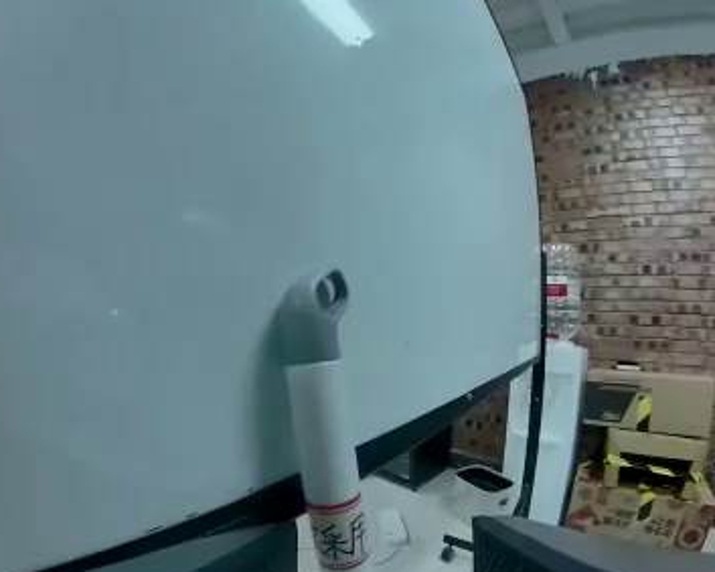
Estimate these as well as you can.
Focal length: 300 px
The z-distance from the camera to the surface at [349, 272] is 14.9 cm.
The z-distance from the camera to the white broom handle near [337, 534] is 9.6 cm.
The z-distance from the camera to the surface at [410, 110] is 20.8 cm.
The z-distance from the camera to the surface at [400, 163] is 19.0 cm.
